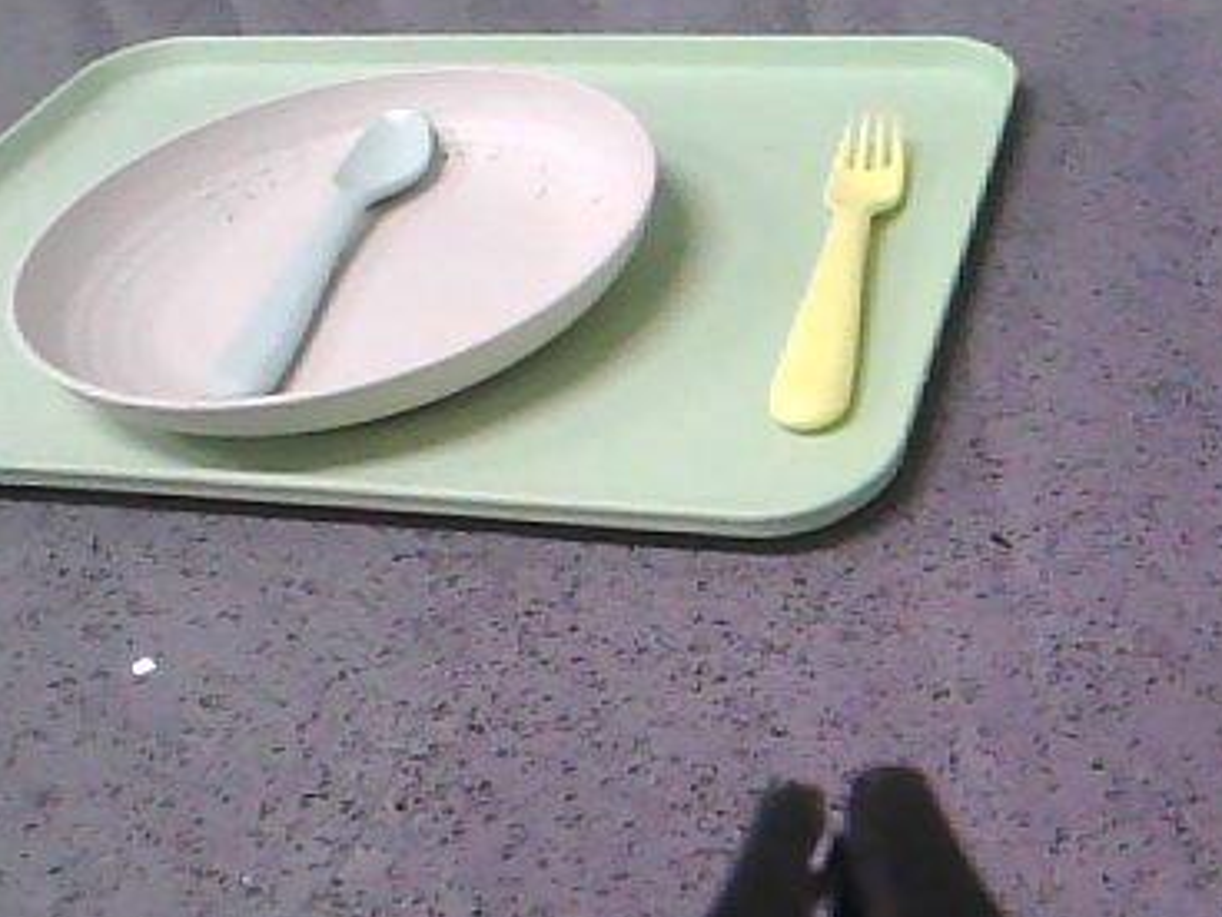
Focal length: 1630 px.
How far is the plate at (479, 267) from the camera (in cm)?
46.8
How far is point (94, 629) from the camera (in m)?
0.412
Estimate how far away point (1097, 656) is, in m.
0.368
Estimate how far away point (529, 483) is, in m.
0.436
